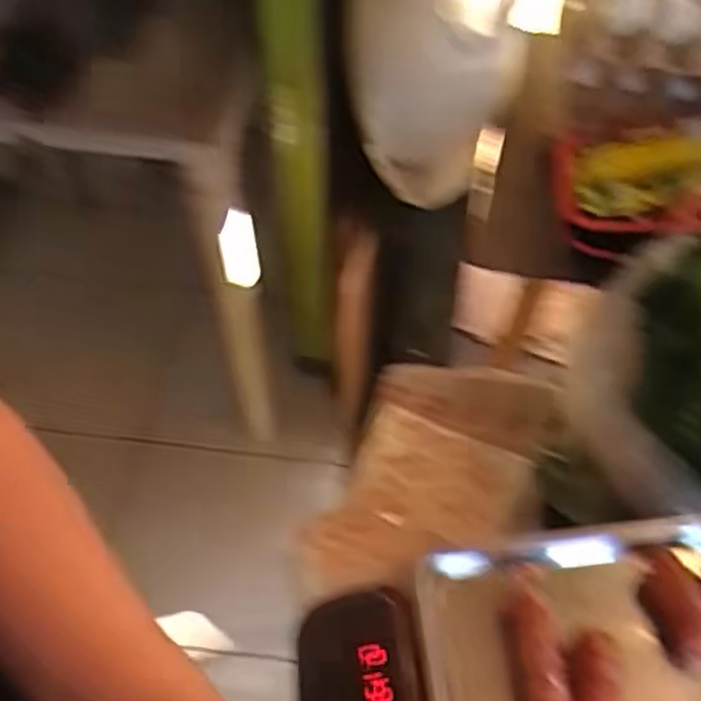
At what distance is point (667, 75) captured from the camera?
74.5cm

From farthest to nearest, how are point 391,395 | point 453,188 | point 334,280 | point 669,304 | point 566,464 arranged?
1. point 334,280
2. point 453,188
3. point 391,395
4. point 566,464
5. point 669,304

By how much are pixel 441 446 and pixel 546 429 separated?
10.4cm

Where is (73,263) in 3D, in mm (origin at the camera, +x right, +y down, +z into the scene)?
(-600, -182, 1841)

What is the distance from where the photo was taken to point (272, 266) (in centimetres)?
147.8

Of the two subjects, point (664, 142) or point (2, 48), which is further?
point (2, 48)

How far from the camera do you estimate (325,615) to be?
0.561 m

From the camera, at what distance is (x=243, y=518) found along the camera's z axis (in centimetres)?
152.3

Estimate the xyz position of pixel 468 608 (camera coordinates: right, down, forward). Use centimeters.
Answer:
(7.7, 16.7, 49.9)

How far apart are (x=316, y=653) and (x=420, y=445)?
0.282m

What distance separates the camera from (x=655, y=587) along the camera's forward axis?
1.661ft

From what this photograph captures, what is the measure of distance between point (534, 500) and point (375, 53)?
18.88 inches

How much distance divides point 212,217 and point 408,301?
37.1 cm

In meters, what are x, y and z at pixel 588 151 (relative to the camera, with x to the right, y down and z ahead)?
(0.226, -0.185, 0.763)

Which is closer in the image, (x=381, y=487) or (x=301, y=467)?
(x=381, y=487)

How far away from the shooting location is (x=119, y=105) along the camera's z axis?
3.625 ft

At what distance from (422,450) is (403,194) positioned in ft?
1.121

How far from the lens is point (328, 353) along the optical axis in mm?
1541

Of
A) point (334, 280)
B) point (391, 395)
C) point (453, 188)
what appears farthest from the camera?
point (334, 280)

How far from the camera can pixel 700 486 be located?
566mm

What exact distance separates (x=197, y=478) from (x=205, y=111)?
0.733 metres

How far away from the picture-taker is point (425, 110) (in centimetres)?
86.8

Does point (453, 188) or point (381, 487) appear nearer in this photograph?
point (381, 487)
